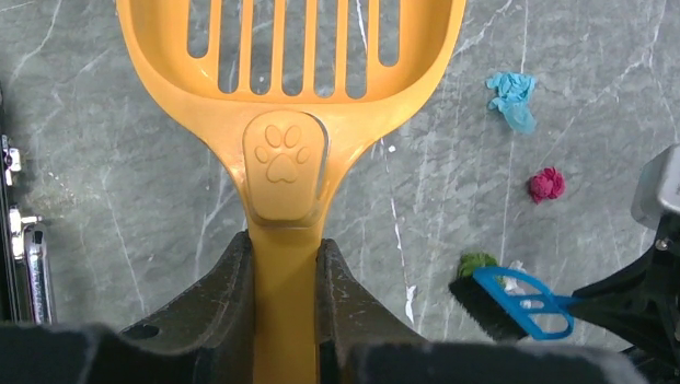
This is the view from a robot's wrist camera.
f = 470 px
> Checking: how far is pixel (613, 116) from my camera right now?
(1) 56.7 cm (2) 12.8 cm (3) 6.1 cm (4) 26.9 cm
1
> I'd like the distance from the camera to pixel (142, 299).
(1) 50.8 cm (2) 31.3 cm
2
> Please tell me the depth of pixel (103, 292) as seen from the camera.
(1) 14.3 cm (2) 3.2 cm (3) 6.8 cm (4) 30.2 cm
4
> Figure out whether pixel (614, 252) or pixel (460, 111) is nearer the camera.
(1) pixel (460, 111) (2) pixel (614, 252)
1
